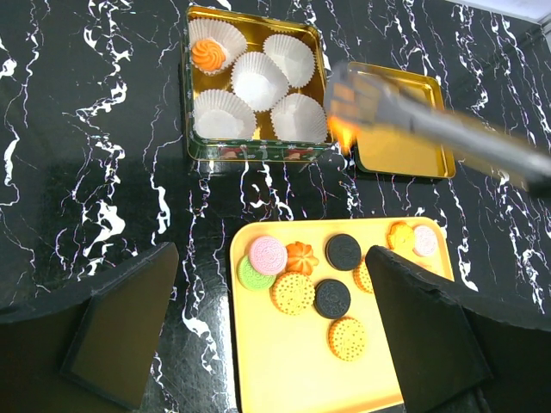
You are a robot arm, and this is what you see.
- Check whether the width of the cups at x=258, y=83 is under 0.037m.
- No
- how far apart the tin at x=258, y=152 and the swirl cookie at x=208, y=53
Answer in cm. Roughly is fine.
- 14cm
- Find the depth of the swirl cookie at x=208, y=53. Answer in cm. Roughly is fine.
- 41cm
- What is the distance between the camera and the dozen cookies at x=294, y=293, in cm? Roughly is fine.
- 37cm
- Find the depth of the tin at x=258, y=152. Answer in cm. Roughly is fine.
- 39cm
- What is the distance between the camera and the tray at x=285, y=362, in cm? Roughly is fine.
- 36cm
